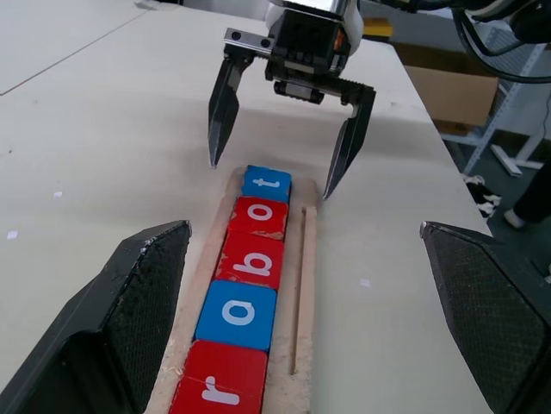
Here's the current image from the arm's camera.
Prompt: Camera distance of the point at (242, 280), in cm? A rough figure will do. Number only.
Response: 17

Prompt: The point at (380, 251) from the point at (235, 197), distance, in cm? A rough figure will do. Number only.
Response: 10

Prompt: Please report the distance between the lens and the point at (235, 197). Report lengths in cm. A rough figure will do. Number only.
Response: 22

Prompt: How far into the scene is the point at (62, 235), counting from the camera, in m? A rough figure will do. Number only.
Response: 0.18

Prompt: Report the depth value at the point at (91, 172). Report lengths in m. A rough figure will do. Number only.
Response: 0.22

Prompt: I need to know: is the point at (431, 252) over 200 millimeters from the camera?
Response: no

